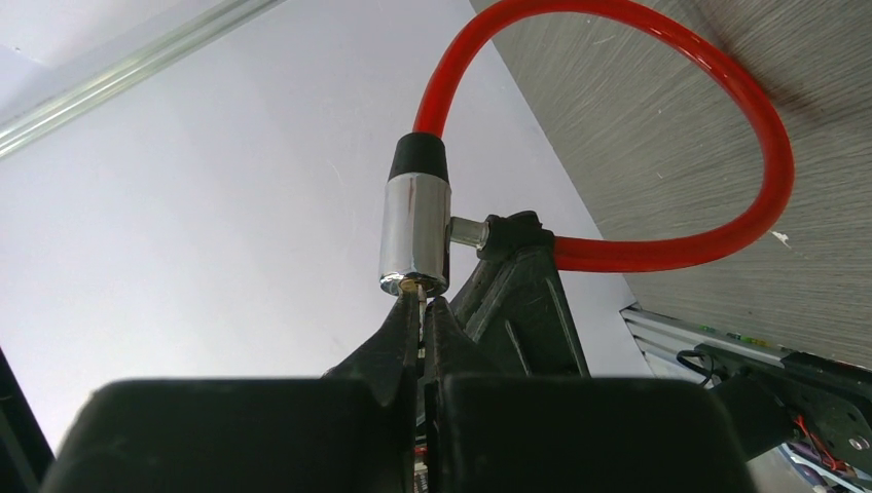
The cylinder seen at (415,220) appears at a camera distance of 6 in.
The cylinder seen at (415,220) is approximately 1 in in width.
